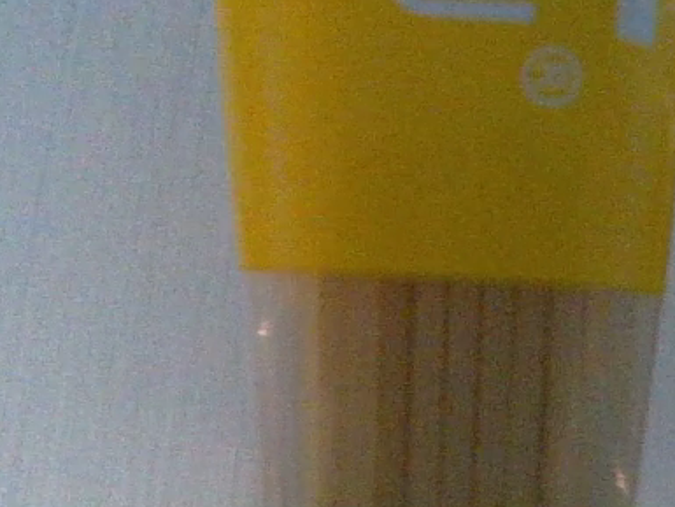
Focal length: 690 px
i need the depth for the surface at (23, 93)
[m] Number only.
0.125
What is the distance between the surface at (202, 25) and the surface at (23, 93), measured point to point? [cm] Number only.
3.2
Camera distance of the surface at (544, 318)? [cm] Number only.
4.9
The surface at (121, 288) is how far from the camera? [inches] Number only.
4.7
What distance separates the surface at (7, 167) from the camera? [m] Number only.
0.123
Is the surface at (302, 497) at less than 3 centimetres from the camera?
Nope.
